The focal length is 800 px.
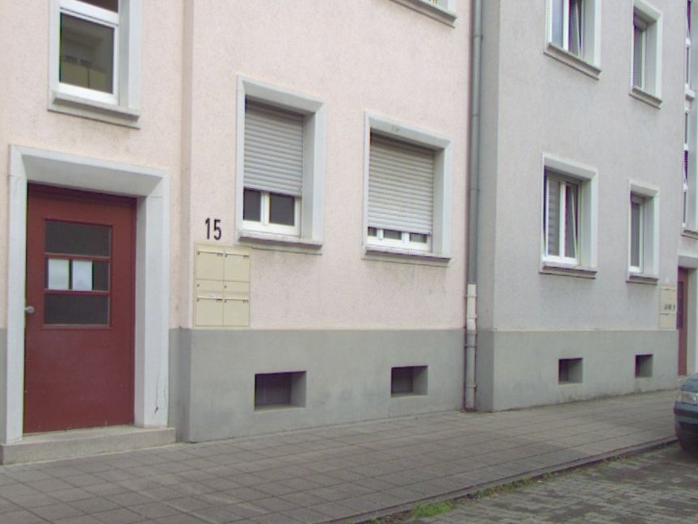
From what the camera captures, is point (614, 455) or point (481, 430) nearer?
point (614, 455)

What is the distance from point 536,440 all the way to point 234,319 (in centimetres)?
356

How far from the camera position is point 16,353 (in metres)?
6.21

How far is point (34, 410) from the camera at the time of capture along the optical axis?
6.56 m

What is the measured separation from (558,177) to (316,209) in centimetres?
561

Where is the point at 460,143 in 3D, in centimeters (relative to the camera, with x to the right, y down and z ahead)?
(143, -152, 1146)

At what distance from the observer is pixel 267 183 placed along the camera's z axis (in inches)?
344

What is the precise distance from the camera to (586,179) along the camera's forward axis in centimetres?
1398

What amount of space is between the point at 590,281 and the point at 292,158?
6460 mm

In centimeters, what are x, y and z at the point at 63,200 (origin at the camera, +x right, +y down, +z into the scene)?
(-255, -54, 690)

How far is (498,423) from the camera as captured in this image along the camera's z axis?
1011cm

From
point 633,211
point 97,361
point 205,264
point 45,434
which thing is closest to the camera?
point 45,434

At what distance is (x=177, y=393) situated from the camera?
7.55 m

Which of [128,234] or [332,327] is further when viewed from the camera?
[332,327]

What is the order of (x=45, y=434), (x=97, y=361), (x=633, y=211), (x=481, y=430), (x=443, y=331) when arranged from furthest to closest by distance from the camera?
(x=633, y=211) → (x=443, y=331) → (x=481, y=430) → (x=97, y=361) → (x=45, y=434)

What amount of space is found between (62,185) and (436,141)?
5.56 metres

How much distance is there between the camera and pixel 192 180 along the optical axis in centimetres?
773

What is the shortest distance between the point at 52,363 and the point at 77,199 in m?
1.45

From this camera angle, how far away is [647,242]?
16.0 m

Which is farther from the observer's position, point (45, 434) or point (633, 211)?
point (633, 211)

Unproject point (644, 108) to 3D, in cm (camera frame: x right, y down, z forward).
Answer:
(495, -252, 1541)

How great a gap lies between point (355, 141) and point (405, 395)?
10.2 feet

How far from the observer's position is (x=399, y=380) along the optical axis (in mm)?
10797
